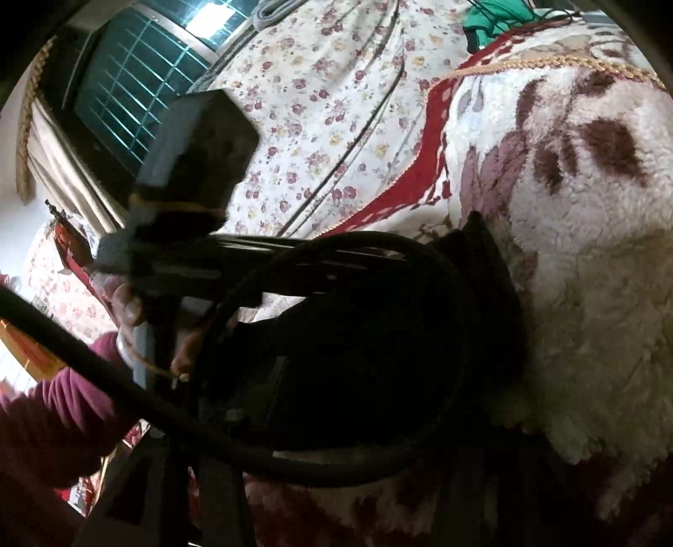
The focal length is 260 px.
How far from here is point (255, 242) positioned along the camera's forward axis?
0.123 meters

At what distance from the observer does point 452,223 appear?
22.3 centimetres

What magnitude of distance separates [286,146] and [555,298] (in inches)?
22.58

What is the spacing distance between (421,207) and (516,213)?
20.9cm

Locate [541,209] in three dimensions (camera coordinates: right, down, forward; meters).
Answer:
(0.076, -0.033, 0.072)

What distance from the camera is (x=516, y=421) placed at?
72mm

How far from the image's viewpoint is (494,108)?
10.8cm

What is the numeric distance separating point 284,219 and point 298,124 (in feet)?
0.715

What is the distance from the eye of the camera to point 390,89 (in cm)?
33.5

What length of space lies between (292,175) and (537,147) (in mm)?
491

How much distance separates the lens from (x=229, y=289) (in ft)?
0.394

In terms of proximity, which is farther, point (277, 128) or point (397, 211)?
point (277, 128)

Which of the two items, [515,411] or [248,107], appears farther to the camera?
[248,107]

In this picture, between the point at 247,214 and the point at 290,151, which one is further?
the point at 247,214

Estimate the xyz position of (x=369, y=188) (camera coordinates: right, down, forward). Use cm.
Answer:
(5.4, -19.3, 43.1)

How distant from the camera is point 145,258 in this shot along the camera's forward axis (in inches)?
3.95

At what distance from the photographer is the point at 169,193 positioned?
0.308 feet
